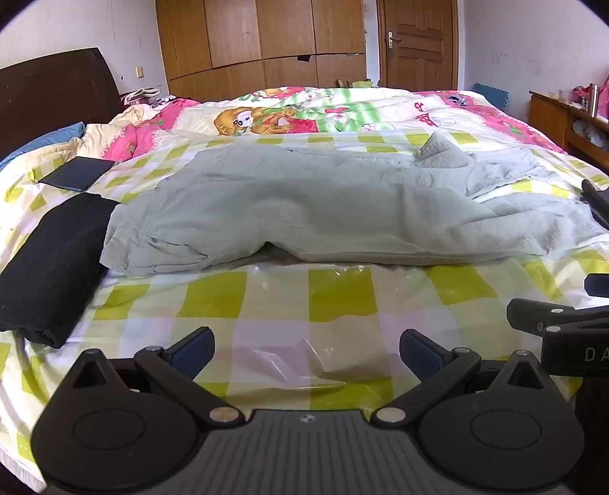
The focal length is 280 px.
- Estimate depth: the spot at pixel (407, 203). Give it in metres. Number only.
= 0.314
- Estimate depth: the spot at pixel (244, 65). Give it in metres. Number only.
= 1.859
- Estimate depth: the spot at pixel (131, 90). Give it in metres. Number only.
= 1.403
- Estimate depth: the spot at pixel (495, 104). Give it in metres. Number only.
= 1.857
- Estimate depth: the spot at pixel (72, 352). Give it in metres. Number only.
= 0.199
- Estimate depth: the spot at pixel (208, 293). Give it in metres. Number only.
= 0.246
